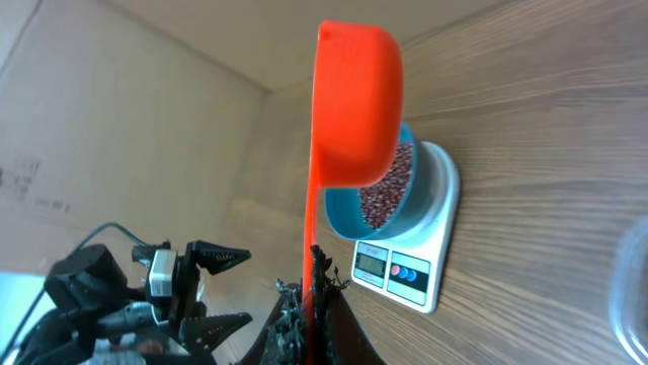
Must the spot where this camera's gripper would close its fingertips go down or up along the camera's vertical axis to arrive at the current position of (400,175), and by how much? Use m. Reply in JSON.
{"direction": "up", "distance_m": 0.042}

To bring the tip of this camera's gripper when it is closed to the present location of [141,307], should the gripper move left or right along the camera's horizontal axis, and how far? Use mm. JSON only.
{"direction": "left", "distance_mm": 227}

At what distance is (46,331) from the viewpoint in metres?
0.394

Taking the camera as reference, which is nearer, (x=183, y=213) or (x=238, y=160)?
(x=183, y=213)

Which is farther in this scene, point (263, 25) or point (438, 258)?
point (263, 25)

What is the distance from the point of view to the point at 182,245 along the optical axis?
1090 millimetres

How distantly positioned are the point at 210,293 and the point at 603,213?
1014 millimetres

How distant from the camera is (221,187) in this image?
3.727ft

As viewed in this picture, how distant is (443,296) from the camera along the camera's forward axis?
1.297 feet

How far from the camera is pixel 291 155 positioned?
875 mm

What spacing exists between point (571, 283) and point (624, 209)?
78 millimetres

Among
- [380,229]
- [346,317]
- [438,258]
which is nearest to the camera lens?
[346,317]

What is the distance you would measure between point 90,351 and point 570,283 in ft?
1.762

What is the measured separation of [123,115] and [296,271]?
27.71 inches

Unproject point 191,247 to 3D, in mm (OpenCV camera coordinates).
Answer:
(-181, 94, 458)

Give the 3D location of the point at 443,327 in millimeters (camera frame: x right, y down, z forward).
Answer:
(143, 172, 382)

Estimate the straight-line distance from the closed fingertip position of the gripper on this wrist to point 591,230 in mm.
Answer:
320

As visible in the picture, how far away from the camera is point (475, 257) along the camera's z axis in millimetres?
379

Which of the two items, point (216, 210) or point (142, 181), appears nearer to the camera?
point (142, 181)

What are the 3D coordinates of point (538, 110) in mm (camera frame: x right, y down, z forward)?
(248, -81, 372)

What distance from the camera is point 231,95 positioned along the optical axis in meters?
1.101

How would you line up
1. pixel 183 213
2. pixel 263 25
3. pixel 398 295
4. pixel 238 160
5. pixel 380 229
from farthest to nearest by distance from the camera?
pixel 238 160
pixel 183 213
pixel 263 25
pixel 398 295
pixel 380 229

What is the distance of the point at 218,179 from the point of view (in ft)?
3.702

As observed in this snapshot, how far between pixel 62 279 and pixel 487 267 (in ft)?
1.594

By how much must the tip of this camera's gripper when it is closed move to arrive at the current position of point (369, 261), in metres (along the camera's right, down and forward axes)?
(0.071, 0.084, 0.395)

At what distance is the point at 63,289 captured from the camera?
38.3 cm

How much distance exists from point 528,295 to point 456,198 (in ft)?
0.434
